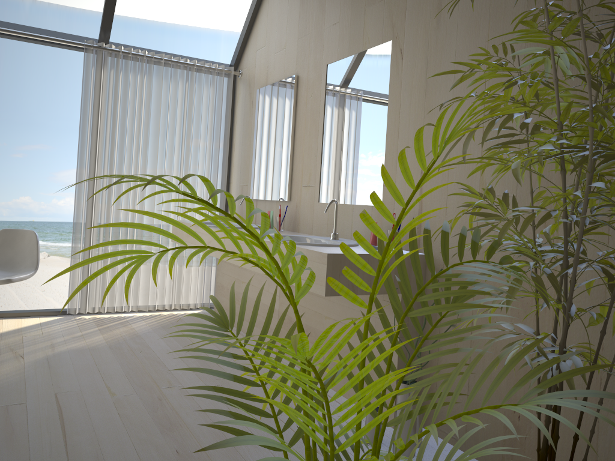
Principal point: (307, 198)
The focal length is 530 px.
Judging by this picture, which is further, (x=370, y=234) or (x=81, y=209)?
(x=81, y=209)

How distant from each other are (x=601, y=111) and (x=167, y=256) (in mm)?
3752

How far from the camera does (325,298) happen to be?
2914mm

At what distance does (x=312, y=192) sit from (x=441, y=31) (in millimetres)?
1340

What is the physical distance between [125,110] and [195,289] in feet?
5.11

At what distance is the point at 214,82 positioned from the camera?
4.49m

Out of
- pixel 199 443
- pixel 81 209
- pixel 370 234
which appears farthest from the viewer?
pixel 81 209

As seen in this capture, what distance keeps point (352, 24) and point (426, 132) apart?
0.98 m

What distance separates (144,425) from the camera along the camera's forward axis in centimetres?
223

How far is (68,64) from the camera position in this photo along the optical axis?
13355mm

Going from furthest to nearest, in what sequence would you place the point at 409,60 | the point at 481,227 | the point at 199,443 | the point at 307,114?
the point at 307,114, the point at 409,60, the point at 199,443, the point at 481,227

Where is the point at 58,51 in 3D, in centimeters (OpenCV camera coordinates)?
(-620, -367, 1325)

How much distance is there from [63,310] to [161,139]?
152 cm

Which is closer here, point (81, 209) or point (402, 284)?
point (402, 284)

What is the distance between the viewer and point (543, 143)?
1.20 m

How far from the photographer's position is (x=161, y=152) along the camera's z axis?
4.30m

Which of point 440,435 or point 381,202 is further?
point 440,435

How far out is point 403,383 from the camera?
84.8 inches

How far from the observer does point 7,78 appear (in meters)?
12.8

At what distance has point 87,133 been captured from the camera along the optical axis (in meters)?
4.01

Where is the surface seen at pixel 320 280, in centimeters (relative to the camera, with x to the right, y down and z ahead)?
(5, 34, 220)

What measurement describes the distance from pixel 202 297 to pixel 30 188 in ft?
34.4

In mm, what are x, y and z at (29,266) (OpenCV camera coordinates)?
(-1877, 457, 3592)
